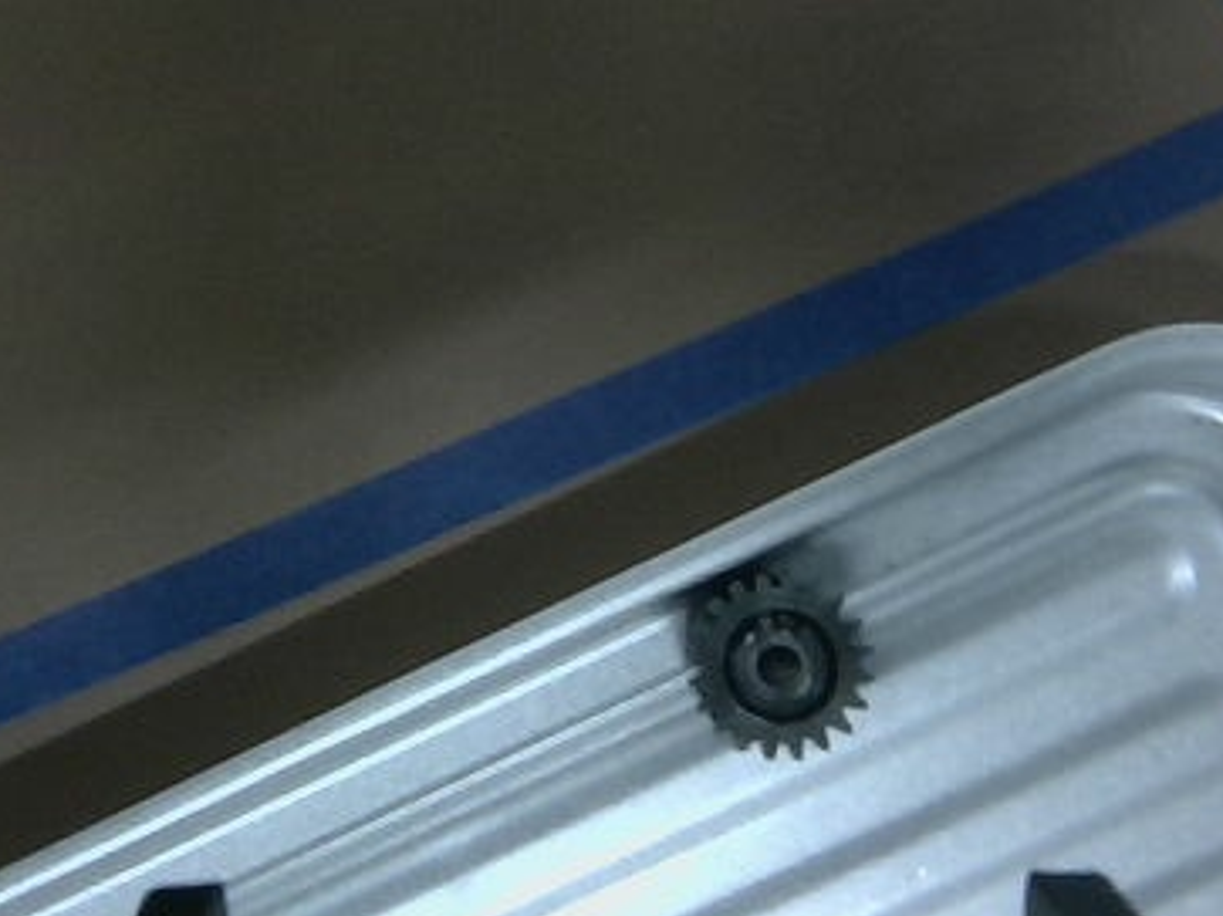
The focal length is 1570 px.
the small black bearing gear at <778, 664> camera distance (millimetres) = 185
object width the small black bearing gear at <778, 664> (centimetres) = 1.8
